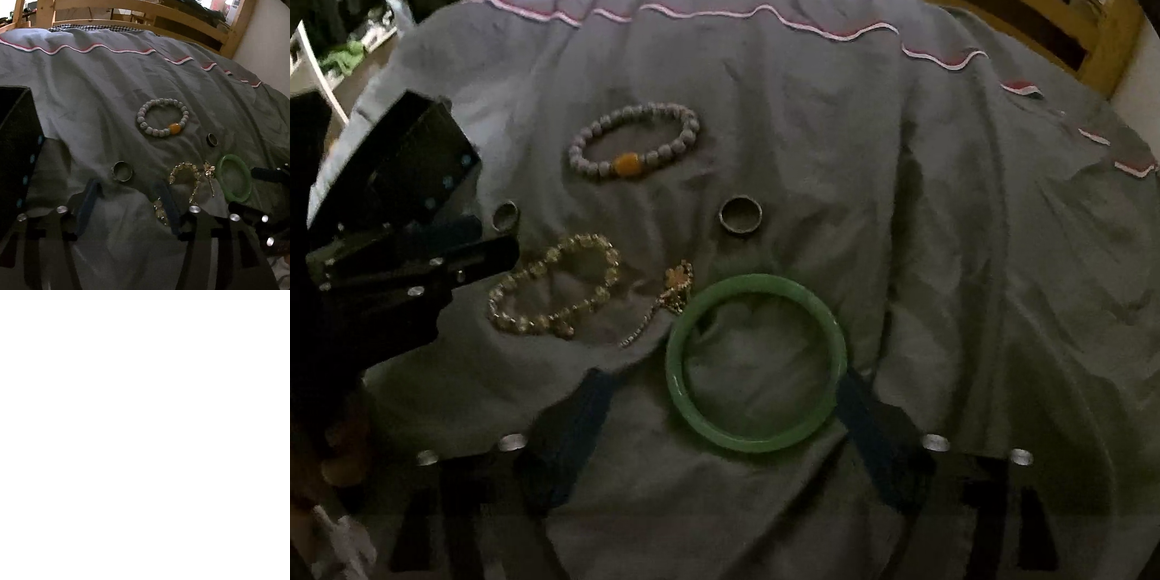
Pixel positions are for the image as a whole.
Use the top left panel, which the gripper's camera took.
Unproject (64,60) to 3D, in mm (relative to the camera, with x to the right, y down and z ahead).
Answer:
(-128, -142, 177)

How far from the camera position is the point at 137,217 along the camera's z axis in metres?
0.11

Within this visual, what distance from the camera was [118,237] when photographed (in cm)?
9.5

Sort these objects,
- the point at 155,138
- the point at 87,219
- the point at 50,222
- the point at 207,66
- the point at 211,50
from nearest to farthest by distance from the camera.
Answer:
the point at 50,222
the point at 87,219
the point at 155,138
the point at 207,66
the point at 211,50

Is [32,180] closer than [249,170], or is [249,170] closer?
[32,180]

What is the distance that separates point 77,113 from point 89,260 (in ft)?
0.47

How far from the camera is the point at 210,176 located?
0.535ft

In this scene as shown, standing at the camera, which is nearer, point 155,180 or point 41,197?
point 41,197

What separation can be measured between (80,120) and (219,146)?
18.8cm

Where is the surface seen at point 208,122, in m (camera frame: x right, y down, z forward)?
(0.097, -0.034, 0.201)

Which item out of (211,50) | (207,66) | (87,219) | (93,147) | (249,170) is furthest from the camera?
(211,50)

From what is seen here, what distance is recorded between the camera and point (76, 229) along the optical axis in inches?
2.38

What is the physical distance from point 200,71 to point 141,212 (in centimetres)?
30.0

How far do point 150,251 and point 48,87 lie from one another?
0.22 meters

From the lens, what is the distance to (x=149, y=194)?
126 millimetres

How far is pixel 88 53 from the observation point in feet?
0.69

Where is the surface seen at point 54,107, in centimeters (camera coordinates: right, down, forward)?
(-10.3, -4.5, 13.6)

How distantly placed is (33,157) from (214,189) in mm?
196

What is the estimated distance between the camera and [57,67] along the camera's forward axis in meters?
0.17

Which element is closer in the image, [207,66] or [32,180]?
[32,180]

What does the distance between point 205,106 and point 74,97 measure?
7.78 inches

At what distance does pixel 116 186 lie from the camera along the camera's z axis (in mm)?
121

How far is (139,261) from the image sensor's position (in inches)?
3.33
